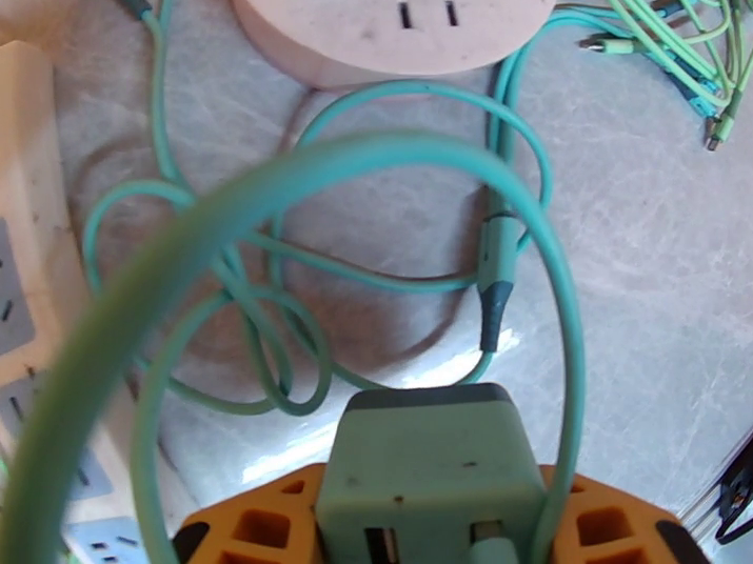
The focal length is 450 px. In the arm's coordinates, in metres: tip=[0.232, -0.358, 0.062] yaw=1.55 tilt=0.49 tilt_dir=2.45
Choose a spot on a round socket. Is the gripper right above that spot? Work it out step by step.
Round socket: at (421, 24)
Where the gripper would land: (382, 397)
Gap right in the image ~ 0.003 m
Gap up in the image ~ 0.105 m
Image right, in the arm's axes = (cos(yaw), sin(yaw)) = (cos(1.55), sin(1.55)) = (0.021, 1.000)
Image up, in the arm's axes = (-sin(yaw), cos(yaw)) = (-1.000, 0.021)
Move = gap right * image right + gap up * image up = 0.003 * (0.021, 1.000) + 0.105 * (-1.000, 0.021) = (-0.105, 0.005) m
New position = tip + move = (0.232, -0.358) + (-0.105, 0.005) = (0.127, -0.353) m
Length of the move = sqrt((-0.105)**2 + 0.005**2) = 0.105 m
Lined up (within 0.02 m)? 0.105 >= 0.02, so no
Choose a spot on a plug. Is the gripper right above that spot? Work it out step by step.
Plug: at (421, 460)
Where the gripper would land: (382, 397)
Gap right in the image ~ -0.008 m, ignoring height (the point only appears right of the landing spot because of the viewpoint)
Gap up in the image ~ 0.017 m, ignoring height (the point only appears below the landing spot because of the viewpoint)
Image right, in the arm's axes = (cos(yaw), sin(yaw)) = (cos(1.55), sin(1.55)) = (0.021, 1.000)
Image up, in the arm's axes = (-sin(yaw), cos(yaw)) = (-1.000, 0.021)
Move = gap right * image right + gap up * image up = -0.008 * (0.021, 1.000) + 0.017 * (-1.000, 0.021) = (-0.017, -0.008) m
New position = tip + move = (0.232, -0.358) + (-0.017, -0.008) = (0.215, -0.366) m
Length of the move = sqrt((-0.017)**2 + (-0.008)**2) = 0.019 m
Lined up (within 0.02 m)? 0.019 < 0.02, so yes
